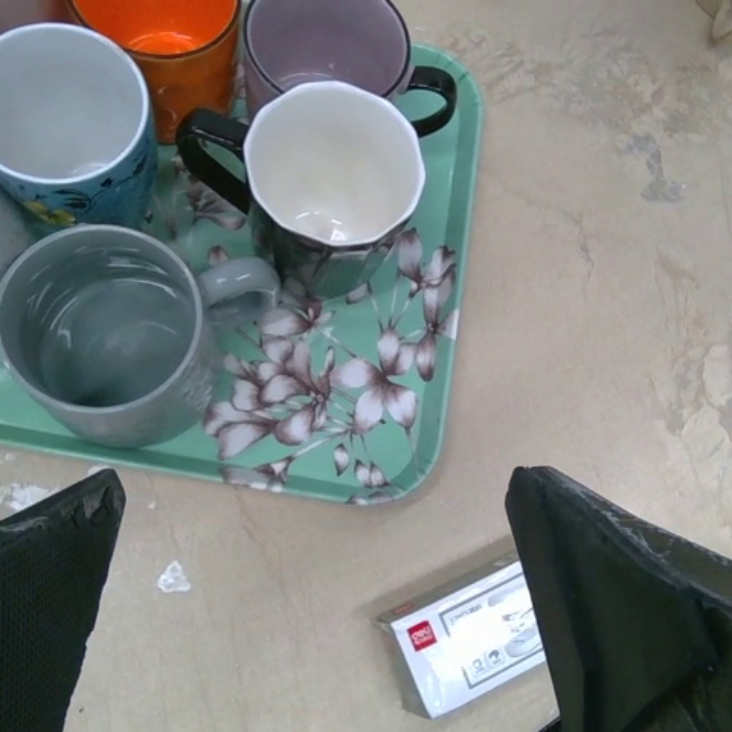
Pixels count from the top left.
The blue mug located at (46, 107) should sit in the middle of the final image. Trimming is not allowed, only adding canvas: which side, right or left?

Left

Scanning the photo from its right edge to its left, does the centre come after or before the blue mug located at (46, 107)?

Before

